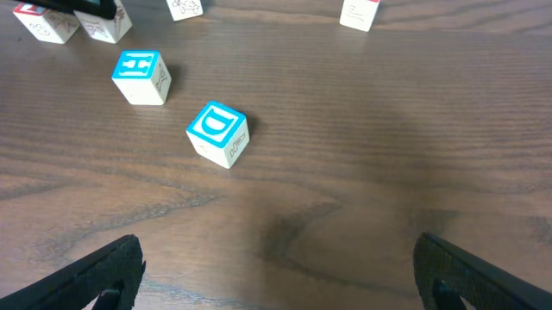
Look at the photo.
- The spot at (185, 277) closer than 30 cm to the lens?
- Yes
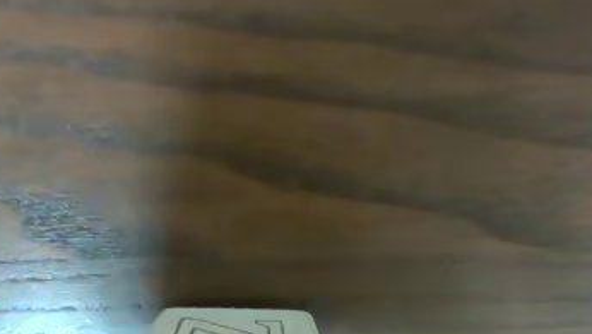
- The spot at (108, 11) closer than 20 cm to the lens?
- Yes
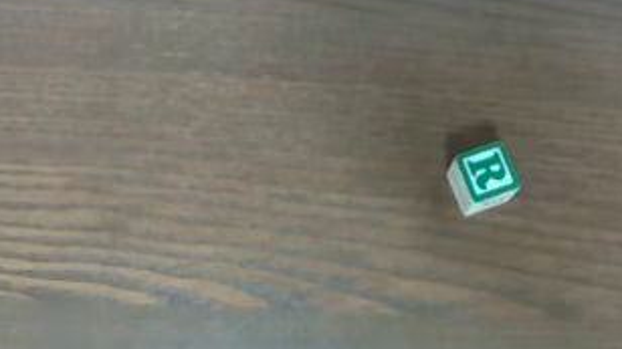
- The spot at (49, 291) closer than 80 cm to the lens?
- Yes
